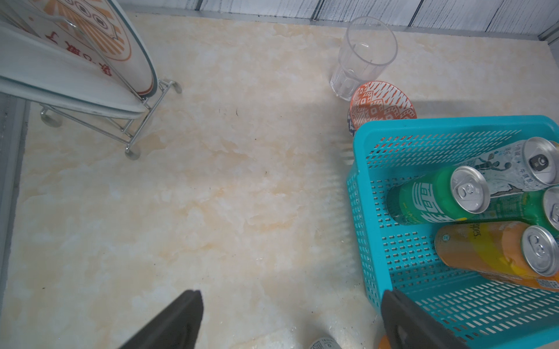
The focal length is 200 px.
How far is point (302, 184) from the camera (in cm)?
31.5
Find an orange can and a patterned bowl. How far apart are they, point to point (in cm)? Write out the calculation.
Orange can: pixel (513, 249), depth ≈ 22.6 cm
Patterned bowl: pixel (379, 102), depth ≈ 33.6 cm
Offset in the image plane ≈ 22.5 cm
Depth offset = 33.6 - 22.6 = 11.0 cm
Distance = √(offset in the image plane² + depth offset²) = √(22.5² + 11.0²) = 25.0 cm
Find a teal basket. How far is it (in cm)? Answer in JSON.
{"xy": [493, 314], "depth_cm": 25.5}
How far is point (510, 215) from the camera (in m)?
0.261
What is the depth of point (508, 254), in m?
0.228
